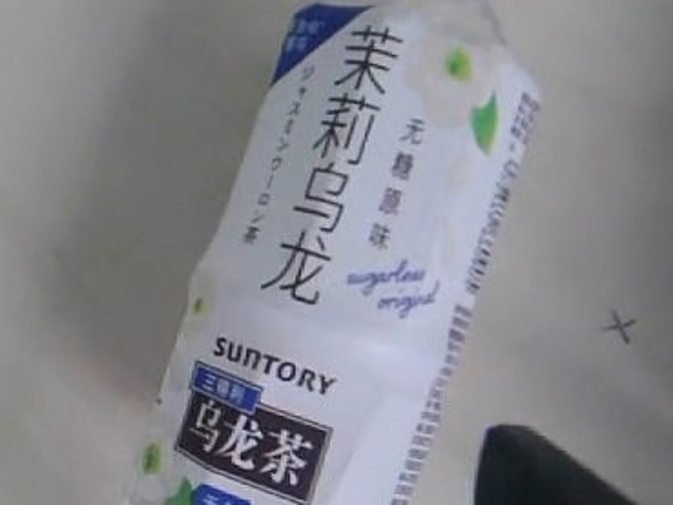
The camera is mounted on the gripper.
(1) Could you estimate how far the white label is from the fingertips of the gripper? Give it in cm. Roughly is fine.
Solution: Approximately 7 centimeters.
